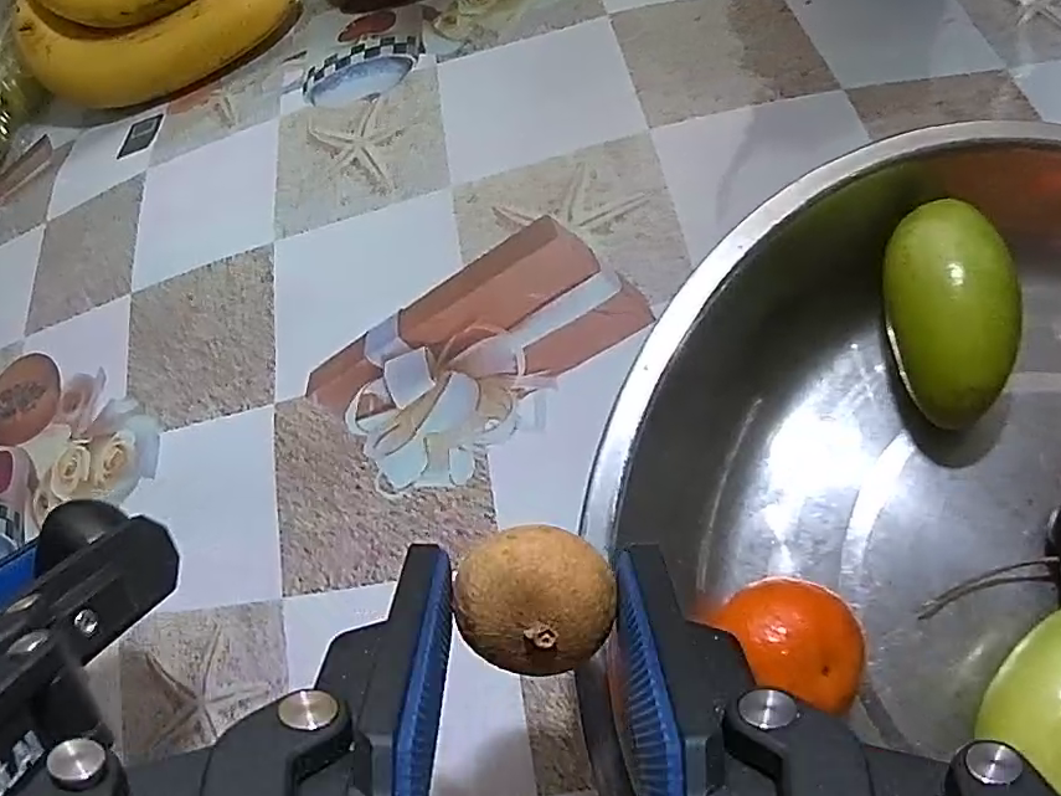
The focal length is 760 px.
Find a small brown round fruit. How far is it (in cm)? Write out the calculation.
Position in the image: (531, 591)
Opposite edges: (534, 525), (534, 674)
Size in pixels = 674 − 525 = 149 px
Physical size ≈ 2.4 cm
Distance from the camera = focal length × physical size / size in pixels = 760 × 2.4 / 149 = 12.2 cm
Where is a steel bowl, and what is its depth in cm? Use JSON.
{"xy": [766, 440], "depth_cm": 18.4}
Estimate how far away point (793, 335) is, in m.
0.186
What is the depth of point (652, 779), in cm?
7.8
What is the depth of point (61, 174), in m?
0.317
